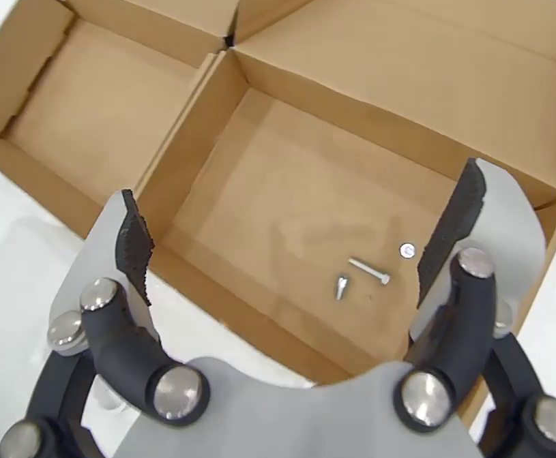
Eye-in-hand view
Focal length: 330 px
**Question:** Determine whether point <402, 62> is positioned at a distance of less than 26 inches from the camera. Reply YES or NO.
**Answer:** YES

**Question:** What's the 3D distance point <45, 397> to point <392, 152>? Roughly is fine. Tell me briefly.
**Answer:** 12 inches

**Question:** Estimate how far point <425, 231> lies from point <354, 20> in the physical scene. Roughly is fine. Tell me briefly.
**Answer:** Approximately 9 inches.

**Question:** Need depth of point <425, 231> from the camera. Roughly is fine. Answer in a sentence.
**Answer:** Point <425, 231> sits about 12 inches away.

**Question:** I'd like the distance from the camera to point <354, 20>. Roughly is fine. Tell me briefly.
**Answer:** Roughly 13 inches.

